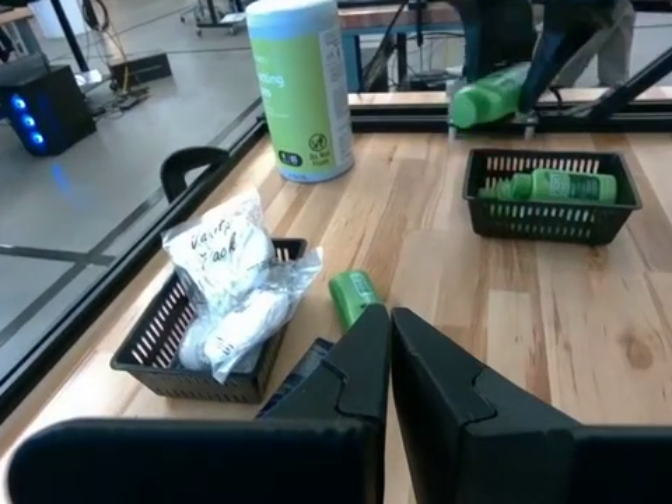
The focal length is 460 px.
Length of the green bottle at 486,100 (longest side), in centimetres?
Roughly 5.4 centimeters.
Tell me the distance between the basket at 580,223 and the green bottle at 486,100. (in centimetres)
Roughly 18.0 centimeters.
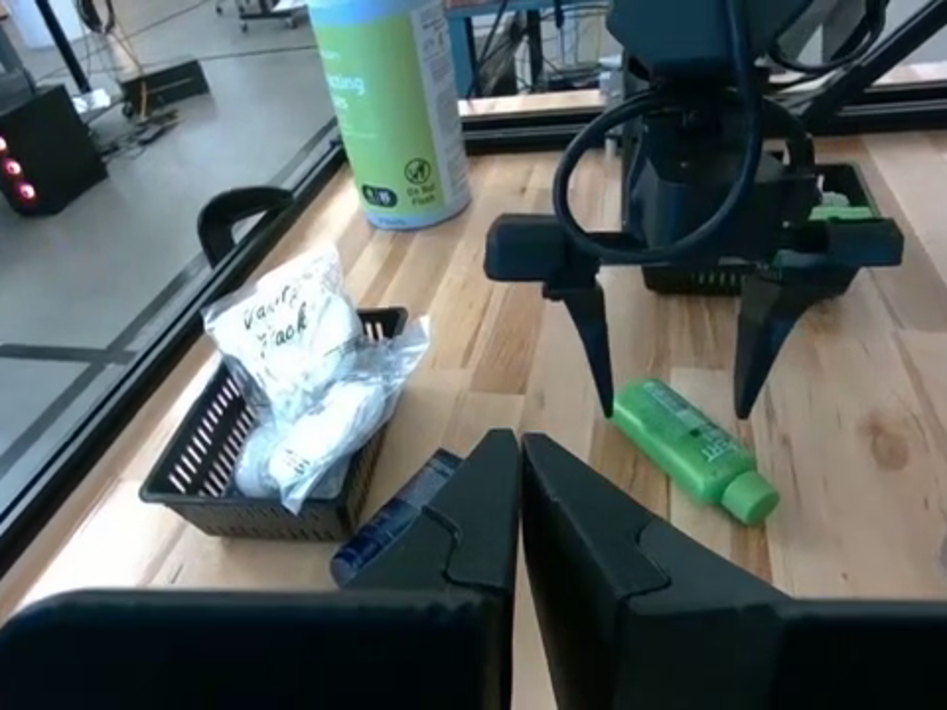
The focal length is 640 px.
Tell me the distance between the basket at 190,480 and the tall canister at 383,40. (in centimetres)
Roughly 36.4 centimeters.
